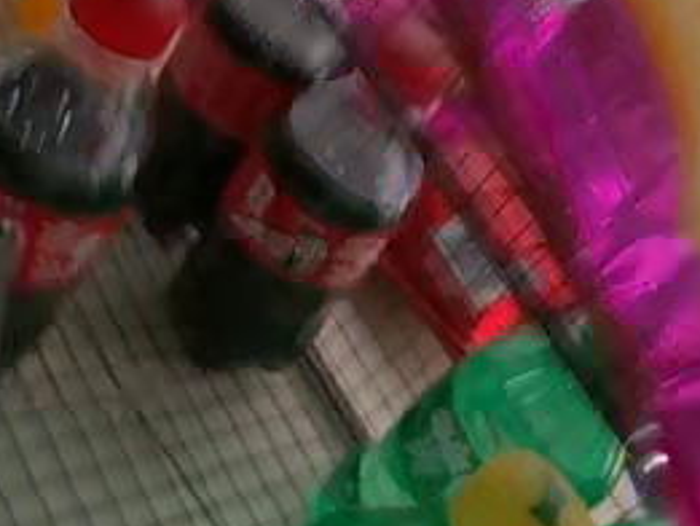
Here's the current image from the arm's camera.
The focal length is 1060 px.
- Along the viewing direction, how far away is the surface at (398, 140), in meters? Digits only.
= 0.359
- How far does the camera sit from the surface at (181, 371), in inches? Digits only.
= 16.4
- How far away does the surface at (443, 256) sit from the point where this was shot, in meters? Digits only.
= 0.488
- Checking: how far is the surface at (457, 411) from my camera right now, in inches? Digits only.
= 13.2
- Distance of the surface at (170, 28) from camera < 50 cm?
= yes
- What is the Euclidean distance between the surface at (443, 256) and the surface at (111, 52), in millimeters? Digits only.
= 244
